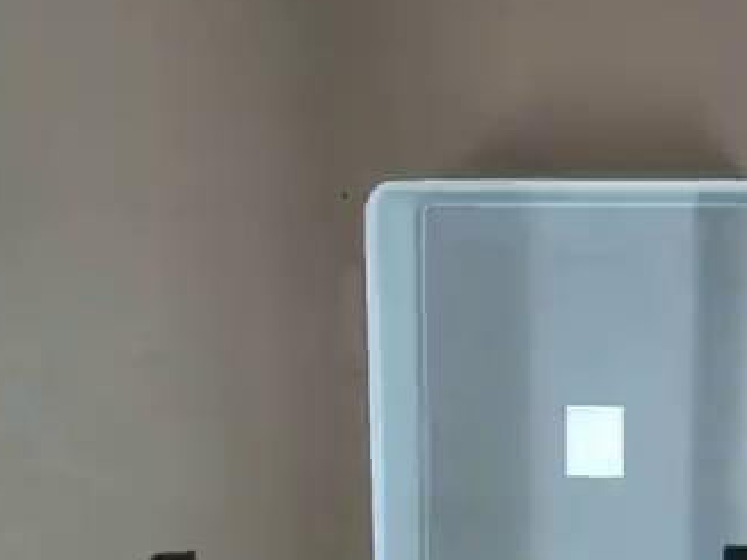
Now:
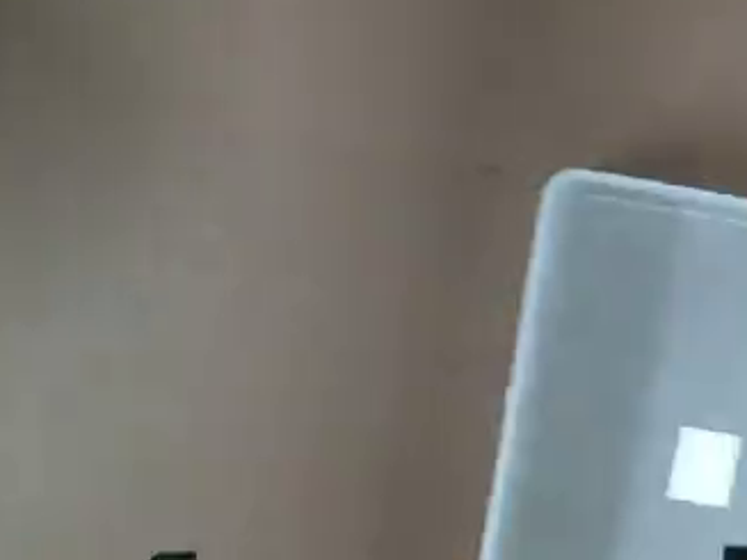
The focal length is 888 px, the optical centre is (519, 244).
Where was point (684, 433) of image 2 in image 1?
[570, 412]
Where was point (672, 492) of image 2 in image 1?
[570, 471]
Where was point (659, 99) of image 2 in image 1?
[484, 102]
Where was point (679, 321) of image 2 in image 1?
[544, 306]
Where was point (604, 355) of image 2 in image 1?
[480, 351]
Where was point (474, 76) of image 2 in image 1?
[309, 111]
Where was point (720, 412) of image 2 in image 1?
[601, 386]
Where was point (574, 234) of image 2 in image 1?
[430, 242]
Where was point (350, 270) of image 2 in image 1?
[227, 314]
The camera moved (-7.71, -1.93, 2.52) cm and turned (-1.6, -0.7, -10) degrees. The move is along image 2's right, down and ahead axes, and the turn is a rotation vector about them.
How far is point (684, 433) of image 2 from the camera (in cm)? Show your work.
Same point in image 1: (570, 412)
Lens distortion: small
Without the rotation = (570, 412) rotated by (1.6, 0.7, 10) degrees = (553, 394)
Parallax in x = 553 - 684 = -131 px
Pixels from centre = 553 - 519 = 34 px
Depth = (focal length × move right - pixels from centre × move ahead) / parallax = (888 × (-7.71) - 34 × 2.52) / (-131) = (-6846.48 - 85.68) / (-131) = -6932.16 / (-131) = 52.9 cm
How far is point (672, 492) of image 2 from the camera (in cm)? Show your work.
Same point in image 1: (570, 471)
Lens distortion: small
Without the rotation = (570, 471) rotated by (1.6, 0.7, 10) degrees = (543, 451)
Parallax in x = 543 - 672 = -129 px
Pixels from centre = 543 - 519 = 24 px
Depth = (focal length × move right - pixels from centre × move ahead) / parallax = (888 × (-7.71) - 24 × 2.52) / (-129) = (-6846.48 - 60.48) / (-129) = -6906.96 / (-129) = 53.5 cm
